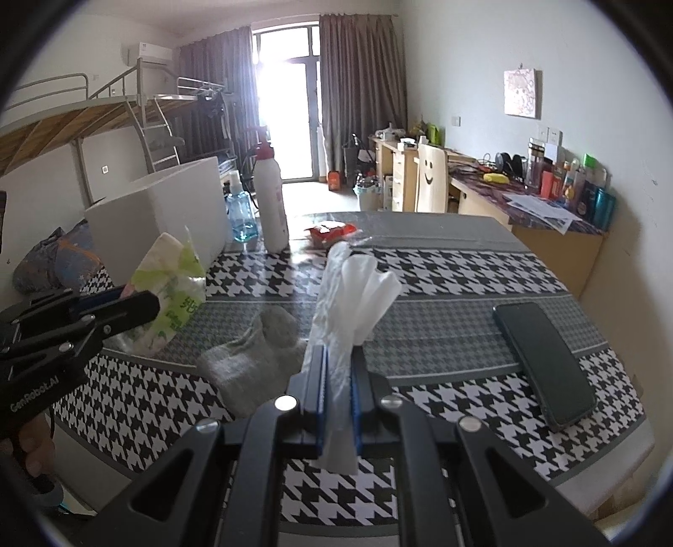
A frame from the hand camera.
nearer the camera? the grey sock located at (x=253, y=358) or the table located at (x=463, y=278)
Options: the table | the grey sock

the grey sock

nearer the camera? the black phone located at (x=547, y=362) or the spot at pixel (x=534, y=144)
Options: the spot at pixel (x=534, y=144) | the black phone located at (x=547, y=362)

the black phone located at (x=547, y=362)

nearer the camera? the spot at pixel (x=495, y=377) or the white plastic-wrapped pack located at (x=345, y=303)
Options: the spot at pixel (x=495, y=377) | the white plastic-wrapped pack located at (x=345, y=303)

the white plastic-wrapped pack located at (x=345, y=303)

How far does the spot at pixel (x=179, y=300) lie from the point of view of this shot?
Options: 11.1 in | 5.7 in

5.7 in

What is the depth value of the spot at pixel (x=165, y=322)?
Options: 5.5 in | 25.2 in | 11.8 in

5.5 in

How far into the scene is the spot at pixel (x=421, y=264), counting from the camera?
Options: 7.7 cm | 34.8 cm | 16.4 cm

34.8 cm

